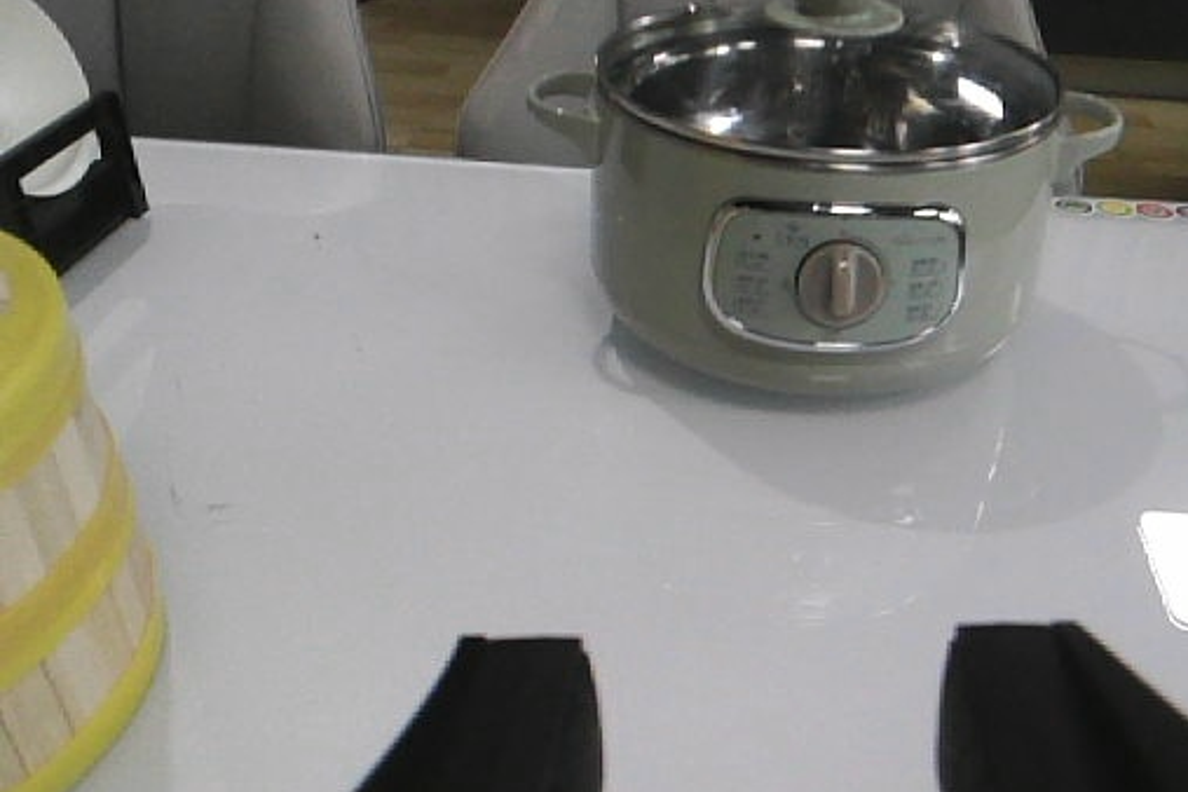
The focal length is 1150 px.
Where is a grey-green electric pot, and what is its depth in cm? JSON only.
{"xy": [830, 167], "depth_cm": 49.4}
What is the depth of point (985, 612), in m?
0.465
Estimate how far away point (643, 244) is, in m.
0.554
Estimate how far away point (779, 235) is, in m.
0.508
